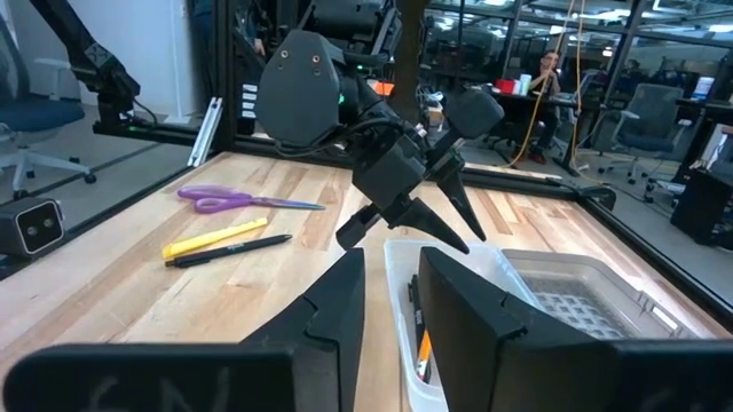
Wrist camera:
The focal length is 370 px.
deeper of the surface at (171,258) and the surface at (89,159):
The surface at (89,159)
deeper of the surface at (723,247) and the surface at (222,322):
The surface at (723,247)
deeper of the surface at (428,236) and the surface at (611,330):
The surface at (428,236)
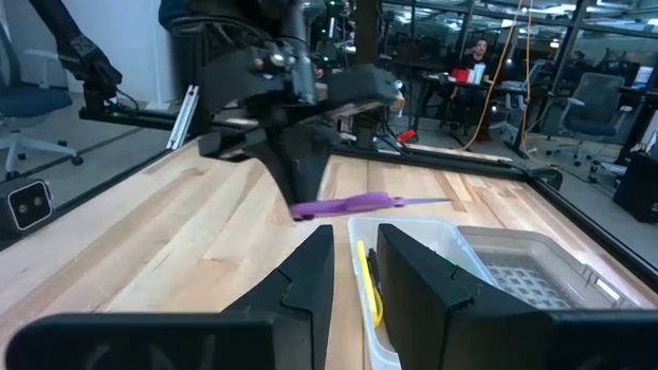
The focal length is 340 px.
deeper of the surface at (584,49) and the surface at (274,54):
The surface at (584,49)
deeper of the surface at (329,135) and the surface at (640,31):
The surface at (640,31)
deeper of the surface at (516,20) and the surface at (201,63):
The surface at (516,20)
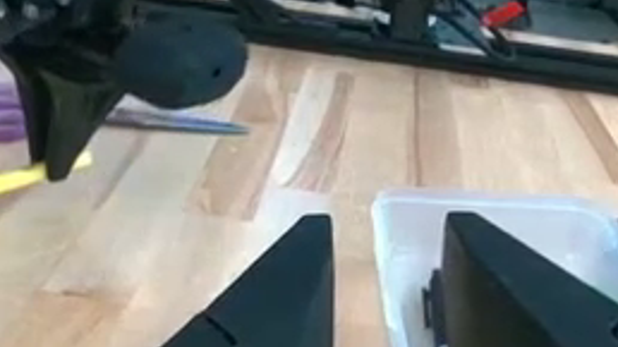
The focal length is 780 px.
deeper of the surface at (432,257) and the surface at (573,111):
The surface at (573,111)
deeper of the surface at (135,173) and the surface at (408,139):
The surface at (408,139)
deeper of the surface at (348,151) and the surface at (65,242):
The surface at (348,151)
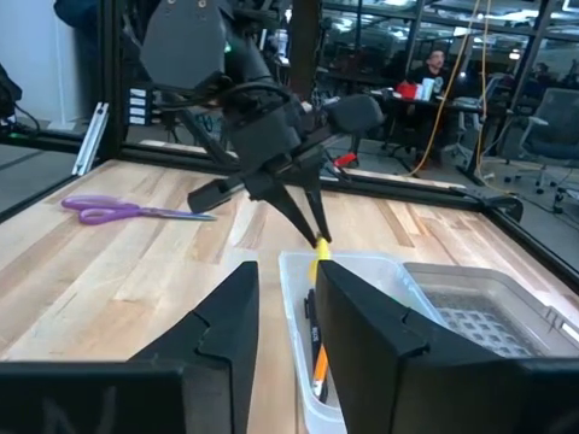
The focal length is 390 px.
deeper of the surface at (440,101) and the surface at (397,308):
The surface at (440,101)
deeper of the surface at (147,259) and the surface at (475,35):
The surface at (475,35)
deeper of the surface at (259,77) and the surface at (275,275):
The surface at (275,275)
